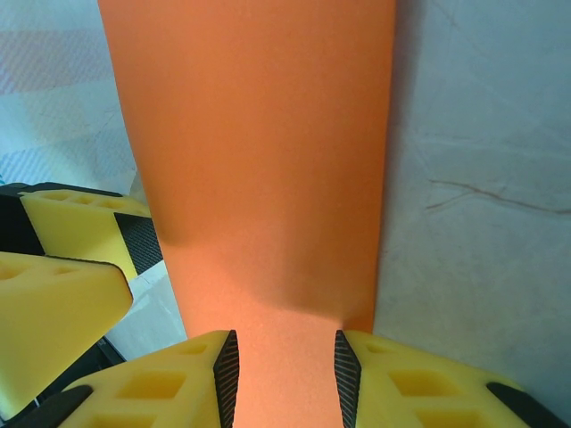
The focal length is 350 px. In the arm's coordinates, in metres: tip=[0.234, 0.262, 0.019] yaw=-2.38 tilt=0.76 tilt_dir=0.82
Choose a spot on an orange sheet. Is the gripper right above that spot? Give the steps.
Orange sheet: pixel (254, 100)
Going straight down, the gripper lands at: (306, 330)
Error right in the picture ≈ -0.016 m
Error up in the picture ≈ 0.060 m
Picture right, in the arm's axes = (cos(yaw), sin(yaw)) = (cos(-2.38), sin(-2.38)) = (-0.724, -0.690)
Picture up, in the arm's axes = (-sin(yaw), cos(yaw)) = (0.690, -0.724)
Move = error right * picture right + error up * picture up = -0.016 * (-0.724, -0.690) + 0.060 * (0.690, -0.724) = (0.053, -0.032) m
Target = tip + move = (0.234, 0.262) + (0.053, -0.032) = (0.287, 0.230) m
Distance to move = sqrt(0.053^2 + (-0.032)^2) = 0.062 m
Lined up (within 0.02 m)? 0.062 >= 0.02, so no
